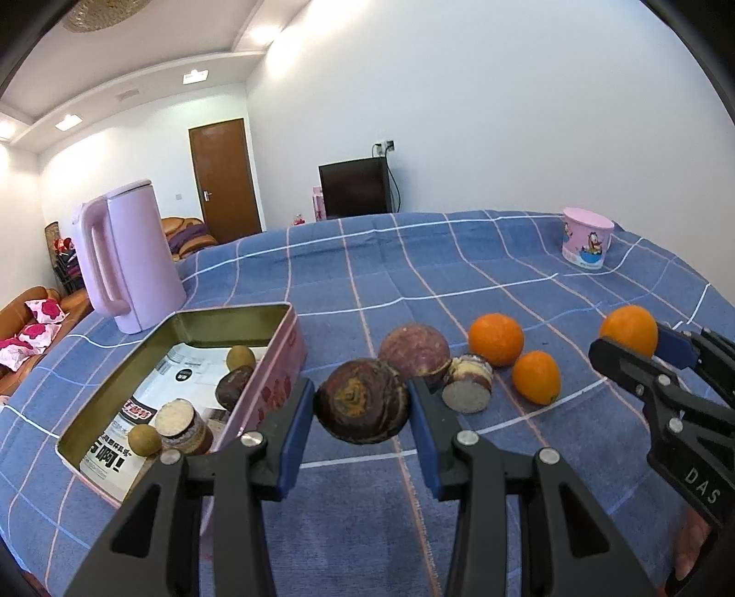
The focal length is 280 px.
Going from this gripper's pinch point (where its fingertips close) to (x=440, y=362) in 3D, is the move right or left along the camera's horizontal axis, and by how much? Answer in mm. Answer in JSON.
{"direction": "right", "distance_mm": 52}

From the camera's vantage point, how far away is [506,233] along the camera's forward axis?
42.7 centimetres

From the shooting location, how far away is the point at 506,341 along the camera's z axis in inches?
7.42

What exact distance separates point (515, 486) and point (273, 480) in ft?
0.22

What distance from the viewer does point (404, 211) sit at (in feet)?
5.51

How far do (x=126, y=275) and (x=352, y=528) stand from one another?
404 millimetres

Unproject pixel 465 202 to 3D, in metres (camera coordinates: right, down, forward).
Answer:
(0.545, -0.575, 1.292)

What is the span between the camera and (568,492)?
0.05 metres

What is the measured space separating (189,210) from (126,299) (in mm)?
3998

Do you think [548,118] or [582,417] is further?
[548,118]

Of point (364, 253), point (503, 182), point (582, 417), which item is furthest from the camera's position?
point (503, 182)

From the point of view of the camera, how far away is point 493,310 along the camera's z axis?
276mm

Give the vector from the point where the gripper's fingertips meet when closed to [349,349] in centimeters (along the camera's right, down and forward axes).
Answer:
(-0.9, -0.4, 11.6)

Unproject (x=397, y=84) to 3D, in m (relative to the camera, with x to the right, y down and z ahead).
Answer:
(0.226, -1.362, 1.246)

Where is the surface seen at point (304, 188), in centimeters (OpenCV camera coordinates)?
(-56.6, -129.5, 267.0)

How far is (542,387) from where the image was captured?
0.499 ft

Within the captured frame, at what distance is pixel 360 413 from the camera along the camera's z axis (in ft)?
0.34

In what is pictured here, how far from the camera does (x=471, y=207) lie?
4.199ft

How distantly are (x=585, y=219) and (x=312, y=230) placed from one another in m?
0.46

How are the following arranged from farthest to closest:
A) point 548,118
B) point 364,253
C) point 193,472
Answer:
point 548,118 > point 364,253 > point 193,472

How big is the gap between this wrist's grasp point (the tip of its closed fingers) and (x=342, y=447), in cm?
5.6

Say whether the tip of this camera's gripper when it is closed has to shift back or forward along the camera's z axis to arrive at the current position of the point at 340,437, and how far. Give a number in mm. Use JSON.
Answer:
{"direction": "back", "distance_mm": 23}

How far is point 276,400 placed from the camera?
0.580 ft

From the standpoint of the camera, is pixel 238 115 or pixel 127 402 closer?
pixel 127 402

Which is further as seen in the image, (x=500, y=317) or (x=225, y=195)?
(x=225, y=195)

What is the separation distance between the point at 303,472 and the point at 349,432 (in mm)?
67

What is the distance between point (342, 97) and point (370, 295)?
6.865ft
